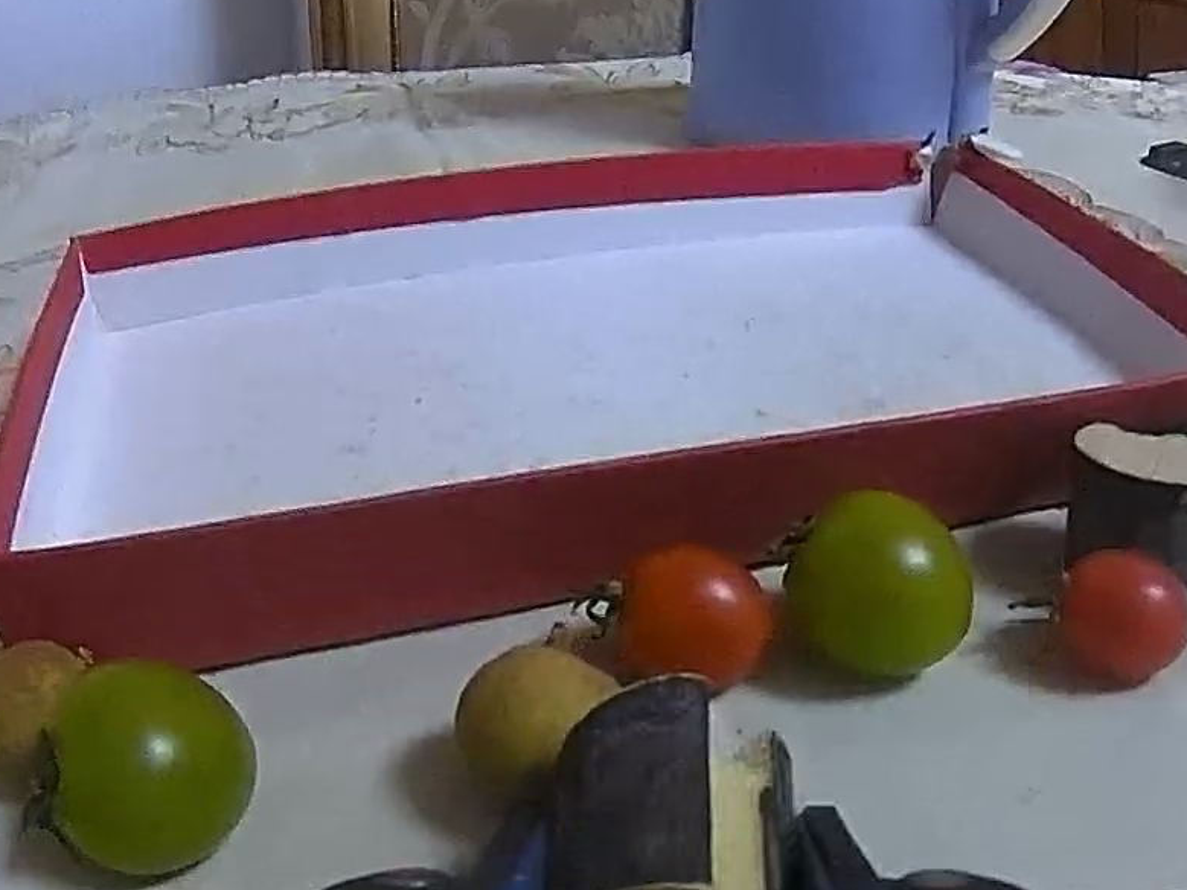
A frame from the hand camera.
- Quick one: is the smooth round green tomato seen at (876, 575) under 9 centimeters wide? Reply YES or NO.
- YES
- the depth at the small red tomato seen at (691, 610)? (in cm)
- 20.3 centimeters
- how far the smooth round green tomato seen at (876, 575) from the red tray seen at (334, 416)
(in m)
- 0.159 meters
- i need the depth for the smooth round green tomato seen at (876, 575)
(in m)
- 0.202 meters
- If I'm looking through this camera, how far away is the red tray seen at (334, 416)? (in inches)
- 11.4 inches
